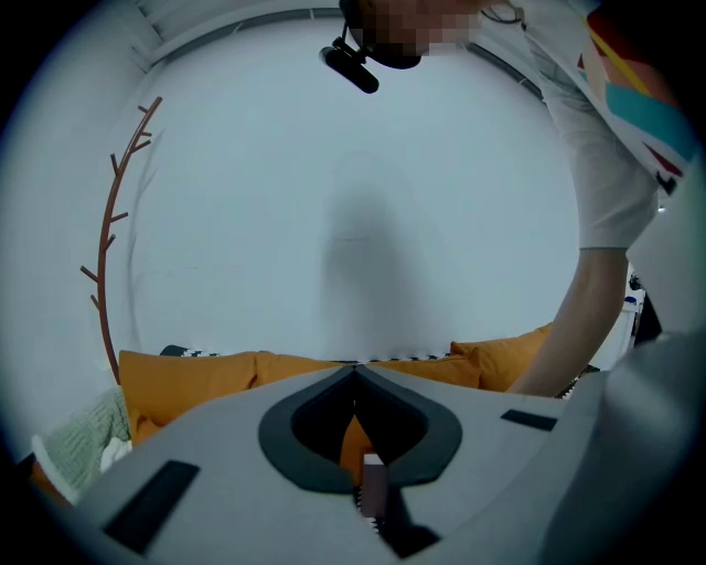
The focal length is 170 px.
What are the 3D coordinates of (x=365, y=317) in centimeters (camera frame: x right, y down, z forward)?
(3.7, 10.4, 50.1)

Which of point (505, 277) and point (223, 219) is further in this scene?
point (505, 277)

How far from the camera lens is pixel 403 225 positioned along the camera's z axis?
18.91 inches

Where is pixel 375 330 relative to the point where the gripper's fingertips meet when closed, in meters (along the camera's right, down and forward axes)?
(0.062, 0.095, 0.398)

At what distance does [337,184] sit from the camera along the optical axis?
1.492 ft

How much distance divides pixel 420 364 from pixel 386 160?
0.590 metres

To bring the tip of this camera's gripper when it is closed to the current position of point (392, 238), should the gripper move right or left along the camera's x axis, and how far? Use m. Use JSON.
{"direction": "right", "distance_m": 0.108}

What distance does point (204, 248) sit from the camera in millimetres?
430

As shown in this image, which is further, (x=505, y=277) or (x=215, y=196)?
(x=505, y=277)

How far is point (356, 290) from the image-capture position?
49.0cm

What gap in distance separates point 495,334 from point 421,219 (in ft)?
1.804

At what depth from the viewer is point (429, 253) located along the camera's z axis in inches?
19.40

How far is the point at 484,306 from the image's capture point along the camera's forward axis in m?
0.523

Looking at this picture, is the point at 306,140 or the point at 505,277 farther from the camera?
the point at 505,277

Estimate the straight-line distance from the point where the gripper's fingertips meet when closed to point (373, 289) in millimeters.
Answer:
388

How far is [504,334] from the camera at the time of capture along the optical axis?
0.540 m

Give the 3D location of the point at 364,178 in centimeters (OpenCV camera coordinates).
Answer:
(3.4, -32.1, 45.9)

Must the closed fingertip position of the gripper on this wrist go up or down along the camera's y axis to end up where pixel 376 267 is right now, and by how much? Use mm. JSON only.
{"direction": "up", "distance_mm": 100}

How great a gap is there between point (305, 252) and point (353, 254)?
5.54 inches

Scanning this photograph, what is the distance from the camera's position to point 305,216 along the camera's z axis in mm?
457

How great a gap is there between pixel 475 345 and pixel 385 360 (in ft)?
0.931

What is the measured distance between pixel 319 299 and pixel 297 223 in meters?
0.233

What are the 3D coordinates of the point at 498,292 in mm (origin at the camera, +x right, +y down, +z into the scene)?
(556, 38, 523)

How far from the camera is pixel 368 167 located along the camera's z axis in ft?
1.498

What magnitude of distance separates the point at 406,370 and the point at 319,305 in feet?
0.965
